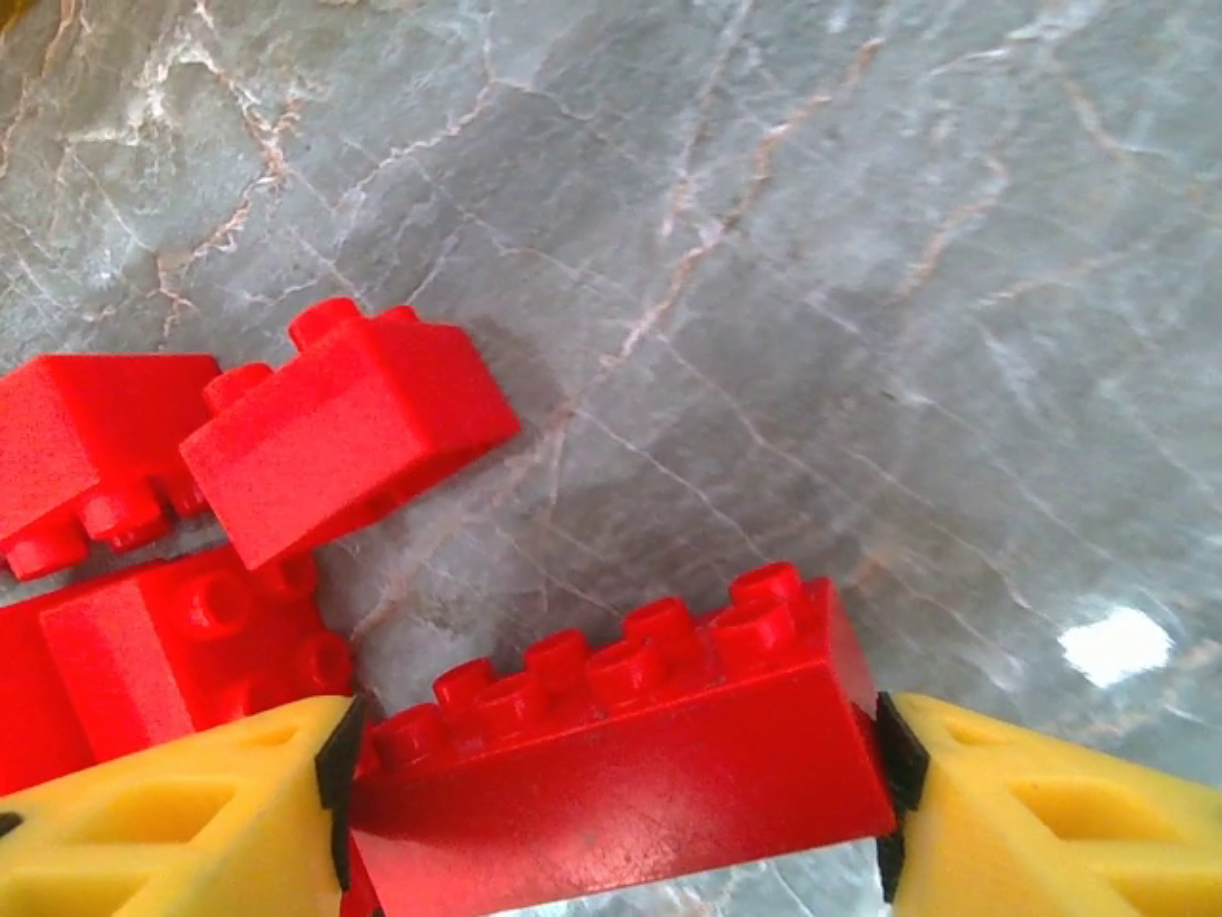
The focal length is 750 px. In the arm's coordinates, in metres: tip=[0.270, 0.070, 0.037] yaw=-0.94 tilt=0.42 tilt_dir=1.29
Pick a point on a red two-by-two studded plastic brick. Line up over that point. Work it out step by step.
Red two-by-two studded plastic brick: at (319, 444)
Going straight down, the gripper lands at: (621, 733)
Offset right in the image ≈ -0.036 m
Offset up in the image ≈ 0.036 m
Image right, in the arm's axes = (cos(yaw), sin(yaw)) = (cos(-0.94), sin(-0.94)) = (0.590, -0.808)
Image up, in the arm's axes = (-sin(yaw), cos(yaw)) = (0.808, 0.590)
Move = offset right × image right + offset up × image up = -0.036 × (0.590, -0.808) + 0.036 × (0.808, 0.590) = (0.008, 0.050) m
Target = tip + move = (0.270, 0.070) + (0.008, 0.050) = (0.278, 0.120) m
Length of the move = √(0.008² + 0.050²) = 0.051 m
Lined up already (within 0.02 m)? 0.051 ≥ 0.02, so no
